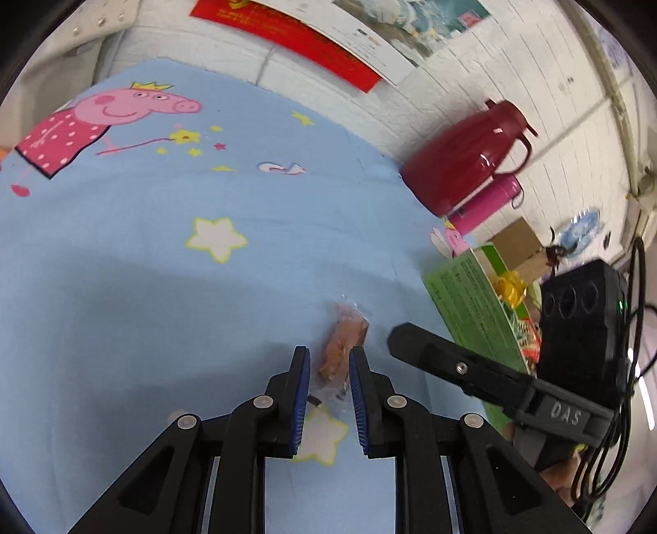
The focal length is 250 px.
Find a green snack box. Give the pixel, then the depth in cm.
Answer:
[472,303], 24.1 cm

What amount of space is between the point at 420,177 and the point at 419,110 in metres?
0.151

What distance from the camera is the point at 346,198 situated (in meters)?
0.274

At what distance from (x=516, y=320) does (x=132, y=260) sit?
0.374 m

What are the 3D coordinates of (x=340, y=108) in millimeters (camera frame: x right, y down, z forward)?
(20, -345, 394)

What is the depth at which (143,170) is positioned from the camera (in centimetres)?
13.3

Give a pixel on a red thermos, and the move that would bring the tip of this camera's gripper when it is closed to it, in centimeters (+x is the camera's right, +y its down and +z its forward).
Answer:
(464,159), offset (25.7, -28.1, 25.6)

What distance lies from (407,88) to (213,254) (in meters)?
0.477

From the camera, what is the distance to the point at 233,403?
0.108 meters

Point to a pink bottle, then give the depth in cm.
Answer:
[485, 203], 46.7 cm

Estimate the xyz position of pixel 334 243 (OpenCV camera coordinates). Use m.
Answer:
(0.005, -0.039, 0.217)

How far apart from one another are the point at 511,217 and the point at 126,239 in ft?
3.196

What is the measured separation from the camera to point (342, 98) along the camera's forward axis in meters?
0.376

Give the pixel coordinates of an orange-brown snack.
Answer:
(343, 343)

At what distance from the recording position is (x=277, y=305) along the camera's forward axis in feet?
0.499

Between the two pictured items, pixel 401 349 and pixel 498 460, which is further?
pixel 401 349

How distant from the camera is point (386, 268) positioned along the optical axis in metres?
0.247

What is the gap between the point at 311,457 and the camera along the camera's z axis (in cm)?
11.5

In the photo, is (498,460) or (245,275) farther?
(245,275)

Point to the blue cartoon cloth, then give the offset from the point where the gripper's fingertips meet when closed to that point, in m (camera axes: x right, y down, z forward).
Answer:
[164,246], offset (-0.096, -0.060, -0.007)

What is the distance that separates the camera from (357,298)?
0.650 ft

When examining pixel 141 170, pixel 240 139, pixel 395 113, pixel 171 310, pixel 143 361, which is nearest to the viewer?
pixel 143 361
